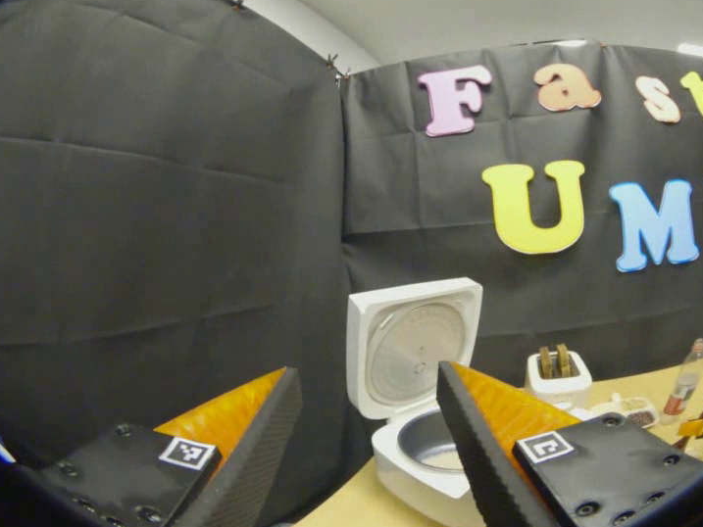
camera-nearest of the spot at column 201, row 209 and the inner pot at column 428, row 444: the inner pot at column 428, row 444
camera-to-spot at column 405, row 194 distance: 109.6cm
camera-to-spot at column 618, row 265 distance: 73.2cm
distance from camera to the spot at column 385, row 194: 113.5cm
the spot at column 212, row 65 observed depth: 65.8cm
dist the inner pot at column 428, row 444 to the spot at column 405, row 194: 90.9cm
